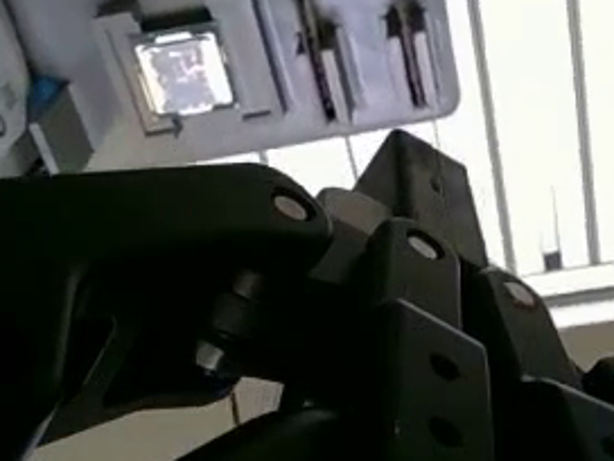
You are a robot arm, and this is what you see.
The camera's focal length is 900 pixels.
nearer the camera? the spot at pixel (434,197) or the spot at pixel (551,73)
Answer: The spot at pixel (434,197).
Which of the spot at pixel (472,30) and the spot at pixel (339,270) is at the front, depth-wise?
Answer: The spot at pixel (339,270).
is the camera less than 29 cm away from the spot at pixel (581,283)
Answer yes or no.
Answer: No.
What's the range from the camera to the spot at pixel (549,231) in cm?
Answer: 41.0 cm.
What distance separates the spot at pixel (308,96) from the camera in cm?
Answer: 37.0 cm.
